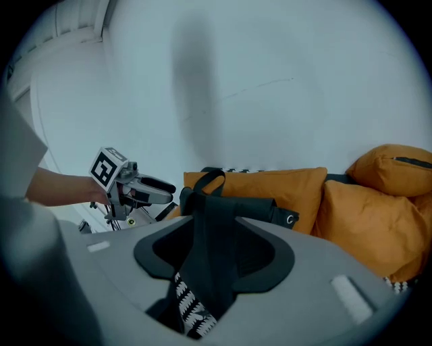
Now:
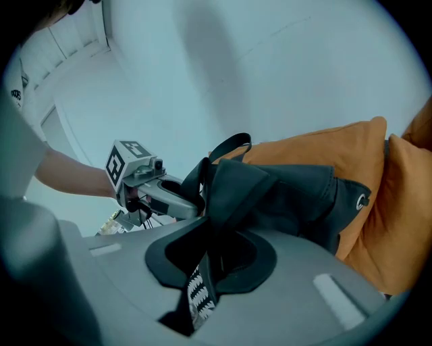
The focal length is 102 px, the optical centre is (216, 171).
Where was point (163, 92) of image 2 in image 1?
[144, 104]
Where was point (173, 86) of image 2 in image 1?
[155, 102]
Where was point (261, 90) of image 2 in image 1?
[235, 126]
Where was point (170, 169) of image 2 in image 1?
hidden
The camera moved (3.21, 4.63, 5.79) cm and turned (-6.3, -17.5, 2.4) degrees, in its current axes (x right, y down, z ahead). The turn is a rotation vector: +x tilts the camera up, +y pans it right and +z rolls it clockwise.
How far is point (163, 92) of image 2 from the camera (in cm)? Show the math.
In image 1: (144, 104)
Lens distortion: too large to triangulate
Depth: about 59.2 cm
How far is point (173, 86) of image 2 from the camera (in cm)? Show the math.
In image 1: (155, 102)
Lens distortion: too large to triangulate
Depth: about 50.3 cm
